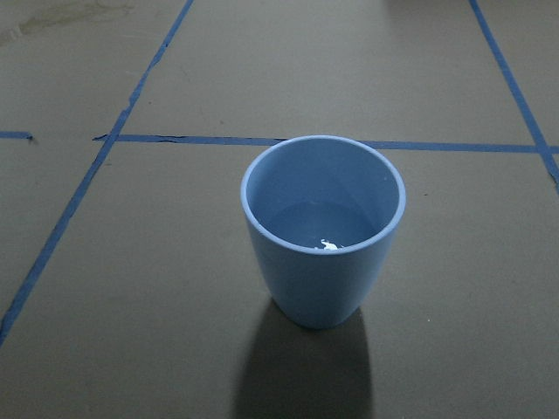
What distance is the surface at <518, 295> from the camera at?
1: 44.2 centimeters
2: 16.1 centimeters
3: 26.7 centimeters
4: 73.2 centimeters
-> 3
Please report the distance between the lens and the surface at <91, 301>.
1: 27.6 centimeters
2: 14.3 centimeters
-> 1
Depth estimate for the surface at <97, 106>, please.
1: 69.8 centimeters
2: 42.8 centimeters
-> 2
